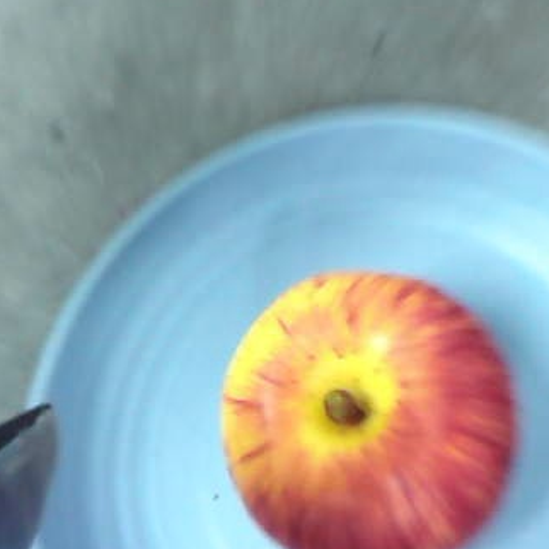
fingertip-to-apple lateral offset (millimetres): 9 to the right
